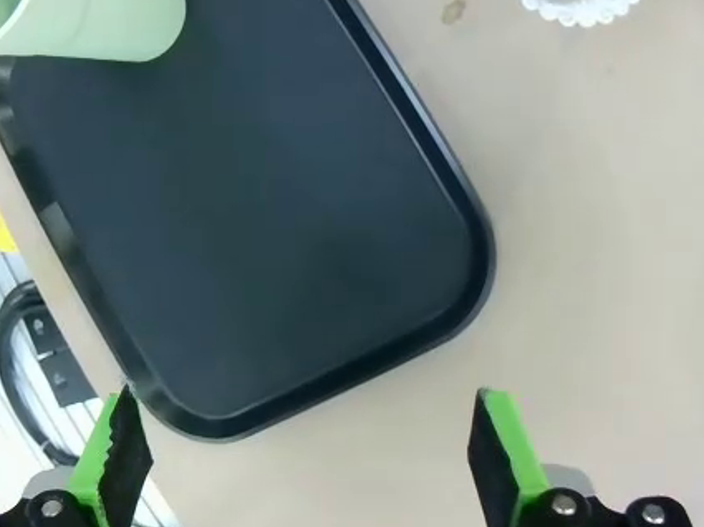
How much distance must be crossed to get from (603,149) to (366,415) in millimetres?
219

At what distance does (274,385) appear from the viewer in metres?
0.384

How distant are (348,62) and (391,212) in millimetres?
91

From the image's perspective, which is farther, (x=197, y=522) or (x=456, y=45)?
(x=197, y=522)

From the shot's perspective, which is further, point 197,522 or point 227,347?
point 197,522

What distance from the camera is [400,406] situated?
37.7cm

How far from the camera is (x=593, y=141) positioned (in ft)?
1.061

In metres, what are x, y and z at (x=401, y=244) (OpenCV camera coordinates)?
(0.029, -0.011, 0.350)

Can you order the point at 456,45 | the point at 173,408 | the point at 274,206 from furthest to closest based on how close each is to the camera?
the point at 173,408 > the point at 274,206 > the point at 456,45

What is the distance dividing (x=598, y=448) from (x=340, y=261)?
0.207 meters

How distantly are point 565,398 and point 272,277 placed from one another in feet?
0.651

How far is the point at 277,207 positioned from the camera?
360mm

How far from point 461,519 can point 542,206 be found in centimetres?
21.5

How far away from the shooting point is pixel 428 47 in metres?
0.331

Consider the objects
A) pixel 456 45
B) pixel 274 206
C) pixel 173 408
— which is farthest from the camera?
pixel 173 408

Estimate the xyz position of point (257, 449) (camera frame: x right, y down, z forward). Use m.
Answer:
(-0.064, 0.131, 0.403)

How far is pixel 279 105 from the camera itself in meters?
0.347

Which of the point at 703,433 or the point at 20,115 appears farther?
the point at 20,115

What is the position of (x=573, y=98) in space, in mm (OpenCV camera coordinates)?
(129, -93, 321)

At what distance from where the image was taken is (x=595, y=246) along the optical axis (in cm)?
33.4

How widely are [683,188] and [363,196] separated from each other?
19.2 cm

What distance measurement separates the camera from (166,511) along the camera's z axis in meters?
0.610

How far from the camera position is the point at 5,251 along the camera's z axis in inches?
22.35
